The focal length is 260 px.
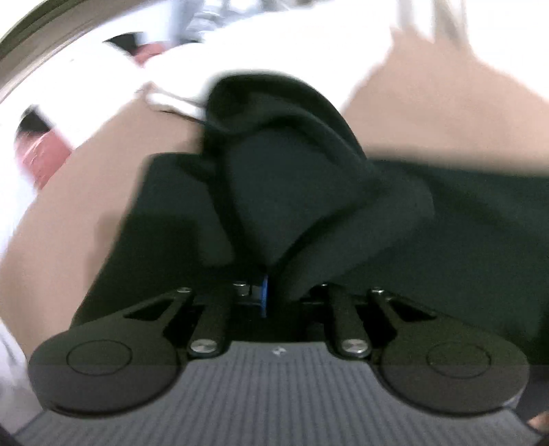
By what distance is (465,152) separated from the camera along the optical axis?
10.02 inches

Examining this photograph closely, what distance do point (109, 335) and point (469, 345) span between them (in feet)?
0.365

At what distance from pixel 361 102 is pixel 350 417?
0.370 m

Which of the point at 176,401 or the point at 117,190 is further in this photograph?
the point at 117,190

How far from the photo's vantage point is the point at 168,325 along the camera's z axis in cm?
7.3

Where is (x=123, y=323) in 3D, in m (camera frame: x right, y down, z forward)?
(-0.051, 0.035, 0.068)

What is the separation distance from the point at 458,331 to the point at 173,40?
1.070 metres

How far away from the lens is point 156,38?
70.1 centimetres

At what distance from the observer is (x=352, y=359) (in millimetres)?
61

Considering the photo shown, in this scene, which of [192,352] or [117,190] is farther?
[117,190]

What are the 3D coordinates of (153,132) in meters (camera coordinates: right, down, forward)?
(-0.191, -0.132, 0.348)

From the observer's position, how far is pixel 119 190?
11.44 inches

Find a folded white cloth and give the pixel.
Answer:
(275, 62)

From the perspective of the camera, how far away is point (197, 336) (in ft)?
0.228

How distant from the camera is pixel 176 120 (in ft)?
1.154

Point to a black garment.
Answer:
(463, 223)

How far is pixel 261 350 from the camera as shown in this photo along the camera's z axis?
6.5 centimetres

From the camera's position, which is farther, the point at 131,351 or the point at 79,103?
the point at 79,103

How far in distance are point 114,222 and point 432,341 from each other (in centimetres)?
31.6
